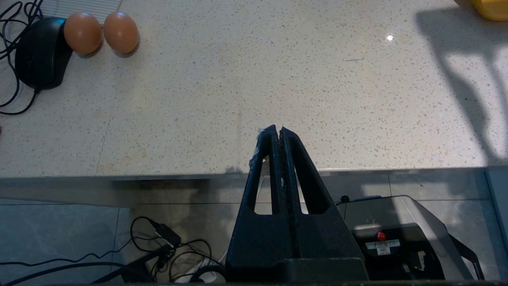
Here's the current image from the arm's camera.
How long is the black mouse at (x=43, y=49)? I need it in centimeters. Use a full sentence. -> At full length, the black mouse at (x=43, y=49) measures close to 10.7 cm.
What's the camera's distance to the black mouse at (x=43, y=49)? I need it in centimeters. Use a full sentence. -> The depth of the black mouse at (x=43, y=49) is 36.7 cm.
